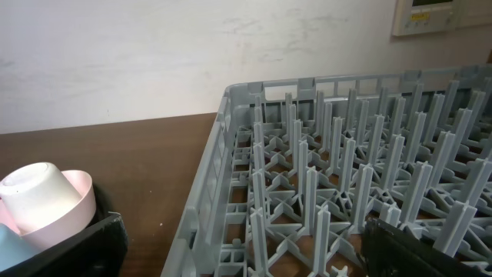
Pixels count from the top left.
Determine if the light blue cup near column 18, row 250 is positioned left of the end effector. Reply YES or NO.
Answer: YES.
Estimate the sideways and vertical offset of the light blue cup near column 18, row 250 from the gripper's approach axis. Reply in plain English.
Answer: The alignment correction needed for the light blue cup near column 18, row 250 in the gripper's own frame is 21.0 centimetres left and 12.0 centimetres down.
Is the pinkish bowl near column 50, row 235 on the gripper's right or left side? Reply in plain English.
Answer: In this image, the pinkish bowl near column 50, row 235 sits on the gripper's left.
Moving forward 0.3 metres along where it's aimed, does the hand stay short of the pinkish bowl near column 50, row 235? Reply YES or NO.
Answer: NO.
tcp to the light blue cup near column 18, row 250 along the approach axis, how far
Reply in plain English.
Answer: Measured along the approach axis, the fingertips are short of the light blue cup near column 18, row 250 by 9.2 centimetres.
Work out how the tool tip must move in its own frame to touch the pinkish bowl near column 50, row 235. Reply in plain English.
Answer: The fingertips will meet the pinkish bowl near column 50, row 235 after a gripper-frame move of 23.3 centimetres left, 15.8 centimetres down and 14.8 centimetres forward.
